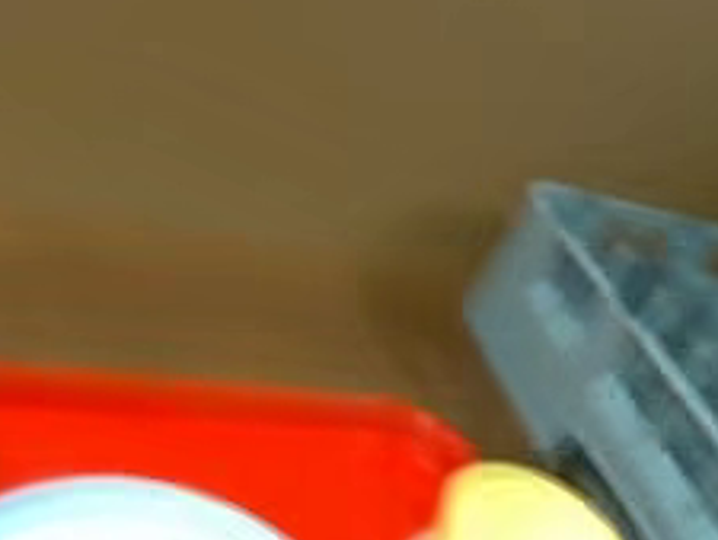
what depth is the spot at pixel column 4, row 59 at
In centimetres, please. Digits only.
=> 57.8
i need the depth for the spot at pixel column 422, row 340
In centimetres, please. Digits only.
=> 67.7
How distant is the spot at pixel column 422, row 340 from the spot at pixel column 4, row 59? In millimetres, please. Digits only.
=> 307
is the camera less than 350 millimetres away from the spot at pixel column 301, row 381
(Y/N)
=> N
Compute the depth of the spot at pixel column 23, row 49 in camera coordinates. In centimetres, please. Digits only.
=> 57.8
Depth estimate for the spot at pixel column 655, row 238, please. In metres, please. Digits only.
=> 0.740
